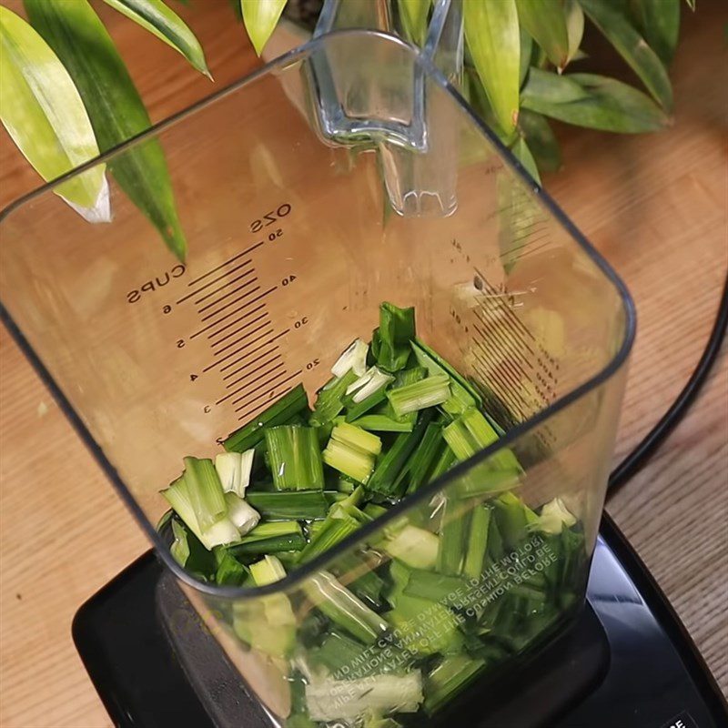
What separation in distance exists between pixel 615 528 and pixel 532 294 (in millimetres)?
160

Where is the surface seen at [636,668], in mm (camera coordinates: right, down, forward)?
(132, 147, 512)

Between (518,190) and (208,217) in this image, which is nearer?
(518,190)

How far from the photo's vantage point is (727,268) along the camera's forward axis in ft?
2.17

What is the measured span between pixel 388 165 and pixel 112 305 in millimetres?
142

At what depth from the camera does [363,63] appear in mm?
448

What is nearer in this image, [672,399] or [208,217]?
[208,217]

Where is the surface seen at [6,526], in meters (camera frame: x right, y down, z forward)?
(-0.21, 0.10, 0.63)

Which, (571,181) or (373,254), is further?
(571,181)

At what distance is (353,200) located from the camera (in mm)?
514

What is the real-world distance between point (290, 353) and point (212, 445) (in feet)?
0.20

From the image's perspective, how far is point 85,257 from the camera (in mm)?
461

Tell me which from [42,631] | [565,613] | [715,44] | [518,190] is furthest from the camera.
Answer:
[715,44]

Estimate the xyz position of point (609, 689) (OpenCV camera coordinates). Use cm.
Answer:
(12, 16, 51)

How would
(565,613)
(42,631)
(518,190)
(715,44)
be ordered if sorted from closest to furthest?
(518,190) → (565,613) → (42,631) → (715,44)

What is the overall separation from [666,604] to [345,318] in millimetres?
216

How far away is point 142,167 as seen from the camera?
45 cm

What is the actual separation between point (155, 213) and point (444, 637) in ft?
0.73

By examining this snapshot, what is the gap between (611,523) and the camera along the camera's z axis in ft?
1.79

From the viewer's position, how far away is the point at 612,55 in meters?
0.75

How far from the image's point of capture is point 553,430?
14.6 inches

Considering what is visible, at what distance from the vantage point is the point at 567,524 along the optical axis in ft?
1.46

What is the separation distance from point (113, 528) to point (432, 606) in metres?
0.28
